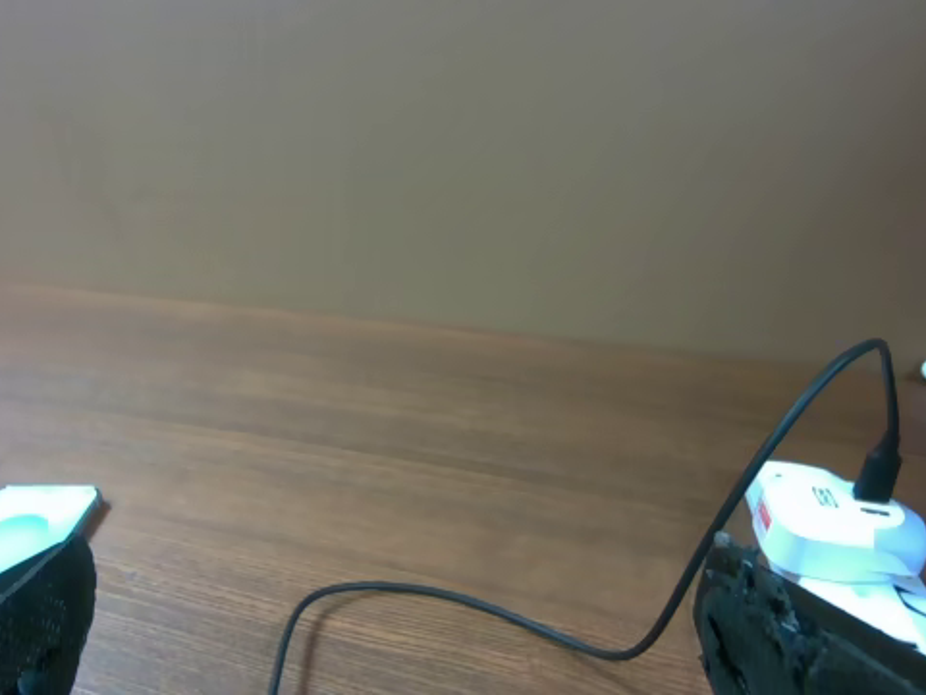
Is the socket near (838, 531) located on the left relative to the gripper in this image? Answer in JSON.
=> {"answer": false}
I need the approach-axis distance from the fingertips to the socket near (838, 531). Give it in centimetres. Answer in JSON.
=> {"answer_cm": 16.3}
